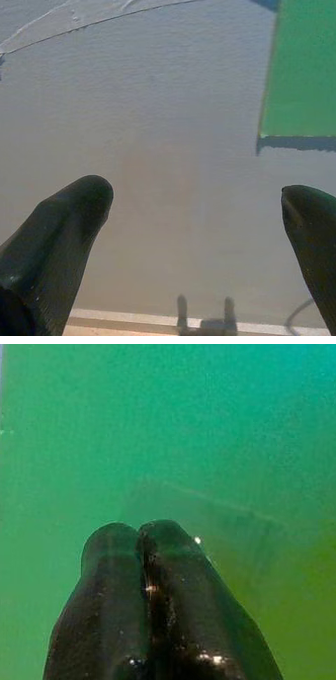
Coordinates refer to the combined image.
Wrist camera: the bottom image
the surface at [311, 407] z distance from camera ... 10.8 cm
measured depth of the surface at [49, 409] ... 14.2 cm
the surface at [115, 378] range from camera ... 12.8 cm
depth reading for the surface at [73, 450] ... 14.1 cm
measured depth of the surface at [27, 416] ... 14.6 cm
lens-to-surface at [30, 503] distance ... 15.4 cm
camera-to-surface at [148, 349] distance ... 12.2 cm
